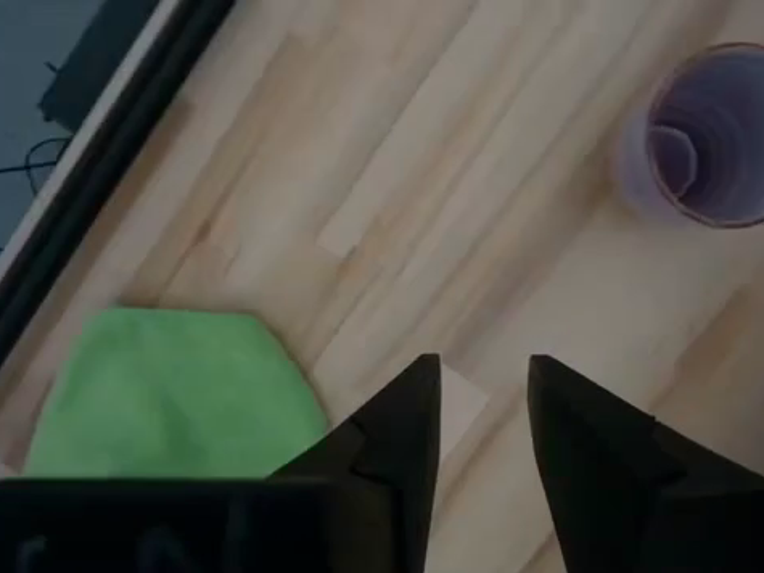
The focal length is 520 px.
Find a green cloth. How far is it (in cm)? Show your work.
Location: (182, 401)
Edges: (52, 393), (312, 393)
Size in pixels = 312 - 52 = 260 px
Actual size ≈ 17.9 cm
Depth = focal length × actual size / size in pixels = 520 × 17.9 / 260 = 35.8 cm
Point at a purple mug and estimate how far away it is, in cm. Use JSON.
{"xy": [722, 139], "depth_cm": 31.2}
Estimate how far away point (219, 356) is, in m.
0.349
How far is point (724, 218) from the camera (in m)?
0.272
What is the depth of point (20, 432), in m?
0.367
